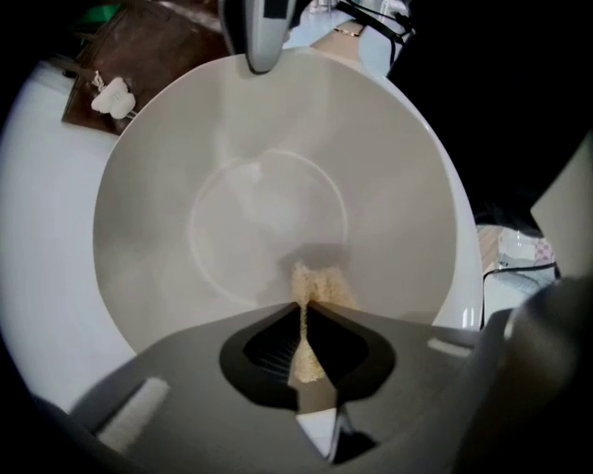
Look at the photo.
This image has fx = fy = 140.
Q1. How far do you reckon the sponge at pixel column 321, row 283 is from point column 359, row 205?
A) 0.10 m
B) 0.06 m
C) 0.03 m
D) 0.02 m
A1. A

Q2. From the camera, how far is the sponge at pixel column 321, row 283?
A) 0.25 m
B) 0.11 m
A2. B

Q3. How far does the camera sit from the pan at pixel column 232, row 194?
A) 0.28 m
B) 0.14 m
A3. B

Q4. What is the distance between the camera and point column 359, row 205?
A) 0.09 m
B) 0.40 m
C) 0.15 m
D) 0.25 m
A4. C

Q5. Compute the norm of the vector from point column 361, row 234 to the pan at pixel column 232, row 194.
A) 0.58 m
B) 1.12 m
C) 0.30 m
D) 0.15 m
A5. D

